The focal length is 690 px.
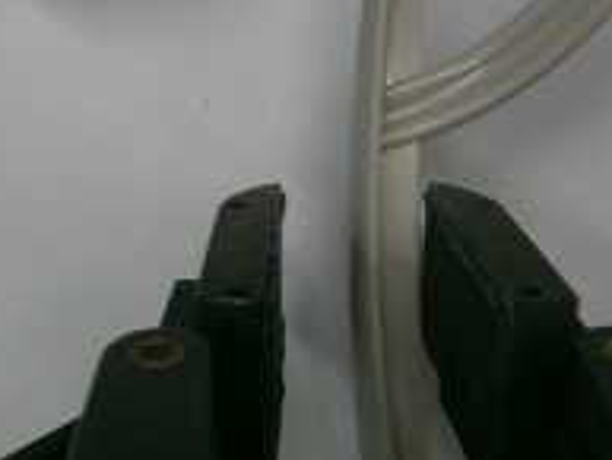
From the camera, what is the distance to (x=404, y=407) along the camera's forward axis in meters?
0.088

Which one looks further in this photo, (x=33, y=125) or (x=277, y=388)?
(x=33, y=125)

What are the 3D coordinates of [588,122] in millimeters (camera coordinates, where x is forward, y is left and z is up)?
(120, -49, 19)

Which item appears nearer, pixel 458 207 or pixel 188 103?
pixel 458 207

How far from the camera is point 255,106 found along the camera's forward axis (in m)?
0.125

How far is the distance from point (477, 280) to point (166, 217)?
6.3cm

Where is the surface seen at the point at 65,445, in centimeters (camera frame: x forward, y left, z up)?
(6.7, 2.3, -2.1)

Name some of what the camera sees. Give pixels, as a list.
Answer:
- thin pale hanger bar (385, 296)

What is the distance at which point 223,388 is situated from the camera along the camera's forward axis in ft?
0.245

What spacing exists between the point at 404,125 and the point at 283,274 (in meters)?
0.040

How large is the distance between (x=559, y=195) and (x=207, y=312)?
0.234 feet

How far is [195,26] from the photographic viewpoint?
0.129 m

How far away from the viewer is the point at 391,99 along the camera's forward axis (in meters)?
0.091

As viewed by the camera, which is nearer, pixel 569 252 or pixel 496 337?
pixel 496 337

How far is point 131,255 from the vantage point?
0.120m

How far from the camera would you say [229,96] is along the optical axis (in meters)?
0.126

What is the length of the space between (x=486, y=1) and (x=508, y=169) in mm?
32

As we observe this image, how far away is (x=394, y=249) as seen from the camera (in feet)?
0.290
